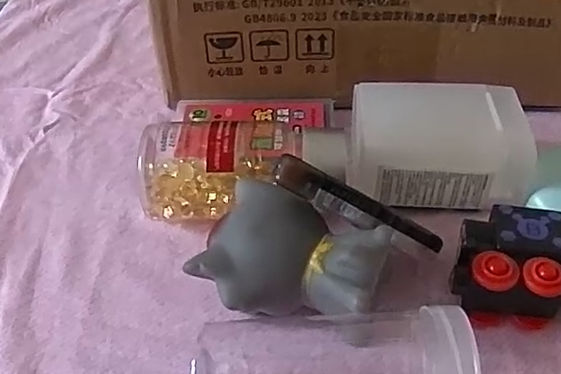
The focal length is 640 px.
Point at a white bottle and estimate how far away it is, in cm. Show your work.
Pixel: (443, 146)
Edge pixels: (349, 143), (535, 148)
Size in the image = √((535 − 349)² + (148 − 143)²) = 186 px
Real size ≈ 8.6 cm
Depth = focal length × real size ÷ size in the image = 640 × 8.6 ÷ 186 = 29.6 cm
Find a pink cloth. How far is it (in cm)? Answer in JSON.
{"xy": [8, 280], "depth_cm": 26.9}
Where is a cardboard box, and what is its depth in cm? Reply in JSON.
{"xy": [377, 11], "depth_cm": 30.8}
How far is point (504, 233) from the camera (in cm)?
25.7
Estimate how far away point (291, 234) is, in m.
0.236
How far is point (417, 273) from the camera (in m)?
0.277
